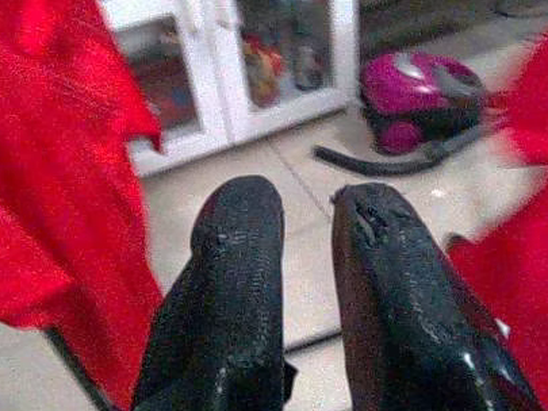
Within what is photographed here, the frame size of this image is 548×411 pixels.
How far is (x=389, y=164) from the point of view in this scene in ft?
3.89

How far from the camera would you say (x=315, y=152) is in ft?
4.09

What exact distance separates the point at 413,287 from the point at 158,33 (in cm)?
108.7

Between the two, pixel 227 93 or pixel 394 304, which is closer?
pixel 394 304

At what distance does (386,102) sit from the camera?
1.17m

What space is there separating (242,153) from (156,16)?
0.40m

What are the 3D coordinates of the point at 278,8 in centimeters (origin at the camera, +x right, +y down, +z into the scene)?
(0.8, -41.5, 113.8)

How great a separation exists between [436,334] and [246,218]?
0.03 m

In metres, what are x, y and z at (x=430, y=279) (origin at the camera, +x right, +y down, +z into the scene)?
(0.019, 0.009, 0.069)

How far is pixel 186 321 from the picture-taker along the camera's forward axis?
0.216ft

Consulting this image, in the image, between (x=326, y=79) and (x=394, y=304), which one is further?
(x=326, y=79)

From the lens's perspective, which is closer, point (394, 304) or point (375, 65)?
point (394, 304)

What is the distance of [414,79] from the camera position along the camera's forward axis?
45.50 inches

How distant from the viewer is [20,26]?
15.69 inches

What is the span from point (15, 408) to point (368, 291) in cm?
98.5

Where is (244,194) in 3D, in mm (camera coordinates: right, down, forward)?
(-5, -2, 86)

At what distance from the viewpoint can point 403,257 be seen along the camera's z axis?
0.07 meters

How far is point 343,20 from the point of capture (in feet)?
3.81

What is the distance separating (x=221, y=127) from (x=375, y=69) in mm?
363

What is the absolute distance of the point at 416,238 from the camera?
7.7 cm
